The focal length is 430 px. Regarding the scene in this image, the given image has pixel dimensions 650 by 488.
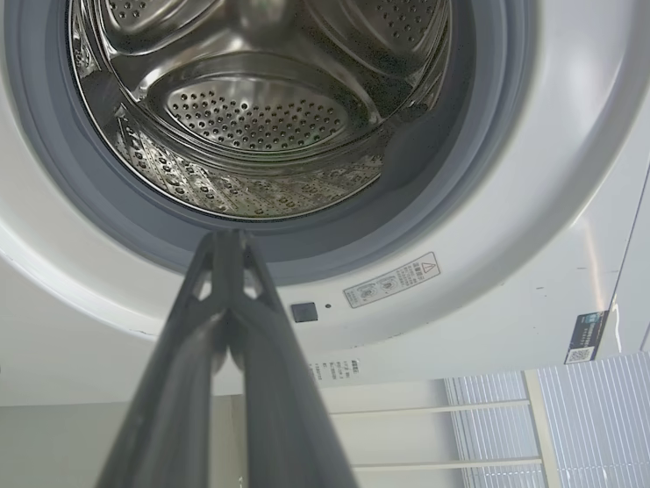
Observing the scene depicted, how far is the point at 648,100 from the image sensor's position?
296mm

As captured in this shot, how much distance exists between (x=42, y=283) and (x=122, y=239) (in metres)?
0.09

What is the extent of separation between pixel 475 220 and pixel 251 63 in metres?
0.44

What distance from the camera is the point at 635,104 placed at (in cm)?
29.8

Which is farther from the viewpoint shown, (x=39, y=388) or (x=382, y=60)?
(x=382, y=60)

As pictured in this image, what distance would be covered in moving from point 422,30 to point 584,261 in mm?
389

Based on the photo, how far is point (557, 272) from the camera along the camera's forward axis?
0.38m

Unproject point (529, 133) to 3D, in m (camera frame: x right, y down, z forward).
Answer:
(0.136, -0.075, 0.320)

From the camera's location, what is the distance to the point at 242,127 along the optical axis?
0.71m

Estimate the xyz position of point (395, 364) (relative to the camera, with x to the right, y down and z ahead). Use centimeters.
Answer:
(6.3, 11.4, 44.0)

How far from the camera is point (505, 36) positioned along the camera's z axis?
0.28 meters

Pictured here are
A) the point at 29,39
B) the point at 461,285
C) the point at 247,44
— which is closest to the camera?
the point at 29,39

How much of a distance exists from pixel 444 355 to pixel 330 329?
0.10 m

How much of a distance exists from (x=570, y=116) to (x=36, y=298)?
45.2 cm

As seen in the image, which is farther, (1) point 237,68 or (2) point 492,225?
(1) point 237,68

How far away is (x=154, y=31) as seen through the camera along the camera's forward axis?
0.61 m

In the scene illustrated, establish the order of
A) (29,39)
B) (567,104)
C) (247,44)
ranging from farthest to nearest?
1. (247,44)
2. (567,104)
3. (29,39)

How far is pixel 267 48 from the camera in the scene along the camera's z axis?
2.076 ft

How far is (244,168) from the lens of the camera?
0.73 meters

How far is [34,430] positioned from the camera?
0.62 meters

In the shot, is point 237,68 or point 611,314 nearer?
point 611,314

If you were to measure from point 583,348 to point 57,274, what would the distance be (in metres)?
0.48

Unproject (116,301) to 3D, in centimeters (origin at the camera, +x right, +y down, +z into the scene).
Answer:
(-20.1, 5.7, 39.6)
